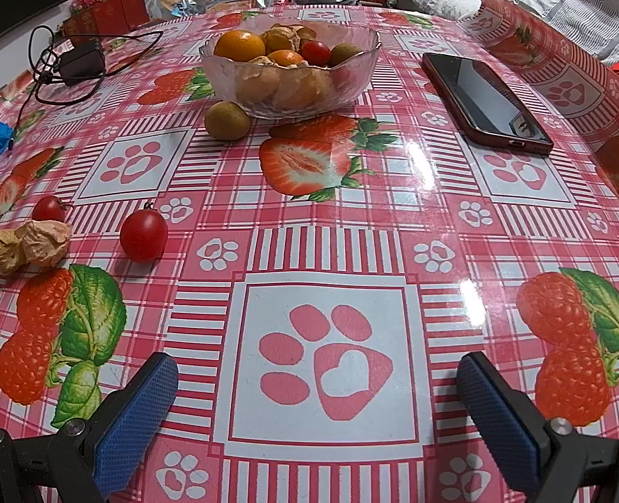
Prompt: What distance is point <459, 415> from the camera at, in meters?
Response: Estimated at 0.098 m.

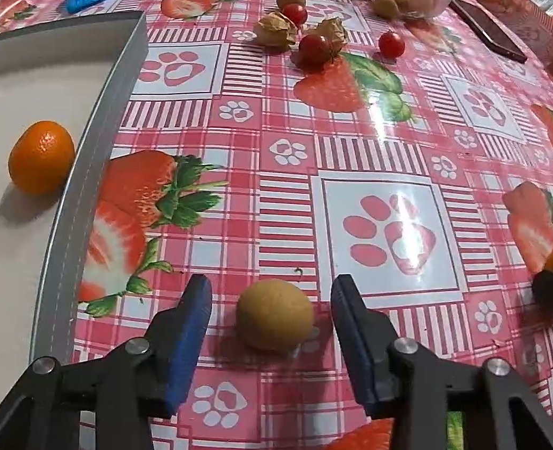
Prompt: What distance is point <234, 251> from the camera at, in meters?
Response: Estimated at 0.138 m.

